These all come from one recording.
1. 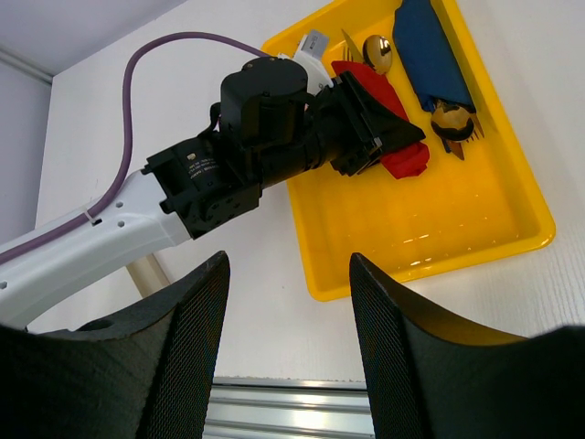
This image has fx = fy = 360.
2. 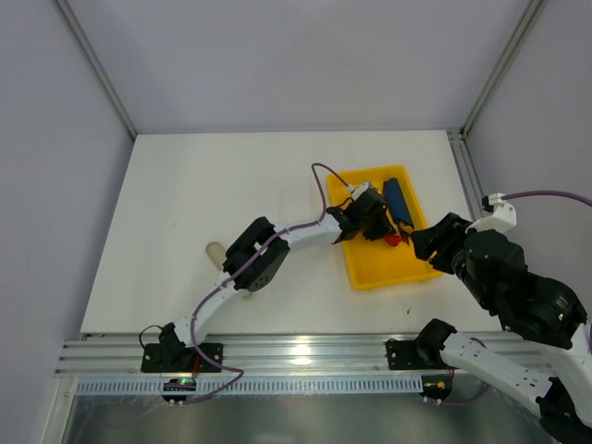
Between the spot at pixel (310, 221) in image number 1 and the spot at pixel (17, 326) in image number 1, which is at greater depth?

spot at pixel (310, 221) in image number 1

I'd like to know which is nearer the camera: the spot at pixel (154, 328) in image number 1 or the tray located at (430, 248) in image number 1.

spot at pixel (154, 328) in image number 1

